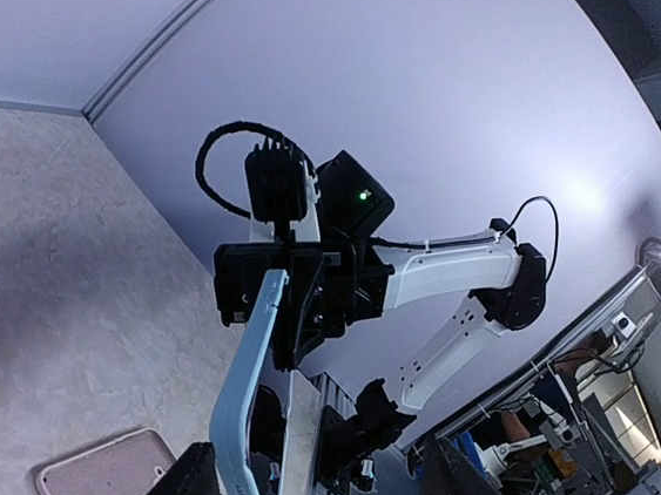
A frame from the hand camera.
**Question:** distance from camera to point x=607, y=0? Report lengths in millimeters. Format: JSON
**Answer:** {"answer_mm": 2218}

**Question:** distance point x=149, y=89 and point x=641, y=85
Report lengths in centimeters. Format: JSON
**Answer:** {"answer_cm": 323.9}

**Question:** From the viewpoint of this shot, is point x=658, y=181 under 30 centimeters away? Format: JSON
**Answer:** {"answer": false}

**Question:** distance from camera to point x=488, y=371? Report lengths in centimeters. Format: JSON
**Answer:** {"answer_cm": 82.2}

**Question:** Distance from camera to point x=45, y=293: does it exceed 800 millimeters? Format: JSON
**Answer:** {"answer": false}

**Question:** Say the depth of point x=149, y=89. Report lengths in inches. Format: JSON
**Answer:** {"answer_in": 29.3}

